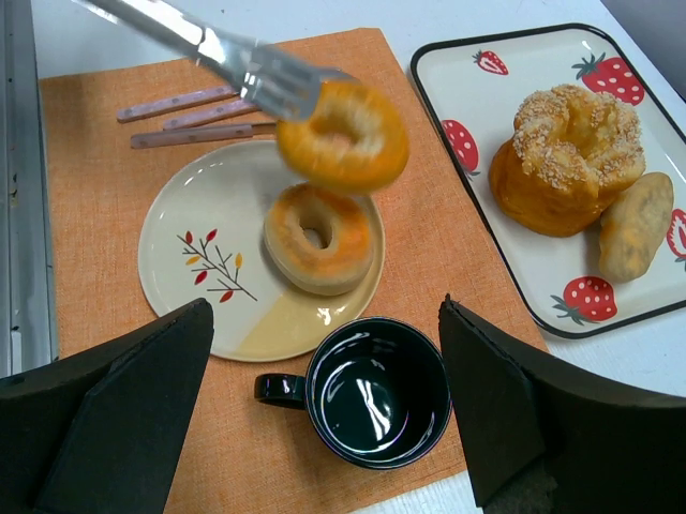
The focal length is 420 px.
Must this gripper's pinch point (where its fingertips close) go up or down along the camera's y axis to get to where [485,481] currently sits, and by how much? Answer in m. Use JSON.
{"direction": "down", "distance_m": 0.038}

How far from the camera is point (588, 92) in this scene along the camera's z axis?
371mm

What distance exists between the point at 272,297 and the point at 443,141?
0.233 meters

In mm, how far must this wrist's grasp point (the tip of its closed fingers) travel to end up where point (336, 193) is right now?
177

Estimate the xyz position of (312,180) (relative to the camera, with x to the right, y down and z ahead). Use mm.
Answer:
(-23, -61, 308)

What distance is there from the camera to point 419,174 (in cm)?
40.7

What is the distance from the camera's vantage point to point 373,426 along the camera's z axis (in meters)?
0.304

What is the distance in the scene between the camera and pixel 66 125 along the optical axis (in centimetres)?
39.6

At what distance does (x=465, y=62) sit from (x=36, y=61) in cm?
46.9

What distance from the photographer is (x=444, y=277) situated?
0.361 metres

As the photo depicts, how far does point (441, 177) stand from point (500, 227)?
0.243 feet

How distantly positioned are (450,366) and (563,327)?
10.76 inches

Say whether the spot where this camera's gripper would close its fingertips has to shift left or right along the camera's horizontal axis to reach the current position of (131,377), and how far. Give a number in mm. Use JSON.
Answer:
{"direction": "left", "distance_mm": 40}

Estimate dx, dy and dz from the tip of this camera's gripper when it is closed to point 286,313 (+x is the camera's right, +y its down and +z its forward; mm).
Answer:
(-39, 23, 189)

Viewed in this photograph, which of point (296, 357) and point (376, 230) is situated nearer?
point (296, 357)

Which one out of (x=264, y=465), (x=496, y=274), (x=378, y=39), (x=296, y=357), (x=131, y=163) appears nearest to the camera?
(x=264, y=465)

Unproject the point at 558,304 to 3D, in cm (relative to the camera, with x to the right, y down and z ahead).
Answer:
(19.1, 3.7, 37.0)

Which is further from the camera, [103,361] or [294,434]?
[294,434]

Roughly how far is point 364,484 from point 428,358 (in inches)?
4.32

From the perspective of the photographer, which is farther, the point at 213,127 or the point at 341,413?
the point at 213,127

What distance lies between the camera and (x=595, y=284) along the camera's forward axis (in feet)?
1.250

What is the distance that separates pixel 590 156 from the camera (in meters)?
0.355

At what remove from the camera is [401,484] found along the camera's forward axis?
0.297 meters

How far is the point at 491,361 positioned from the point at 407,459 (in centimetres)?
15.7

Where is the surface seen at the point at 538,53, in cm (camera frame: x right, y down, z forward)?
(23.5, -25.4, 50.1)

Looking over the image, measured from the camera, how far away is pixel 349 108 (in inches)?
11.83

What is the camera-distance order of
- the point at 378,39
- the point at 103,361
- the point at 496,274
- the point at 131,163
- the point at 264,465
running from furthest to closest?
the point at 378,39
the point at 131,163
the point at 496,274
the point at 264,465
the point at 103,361
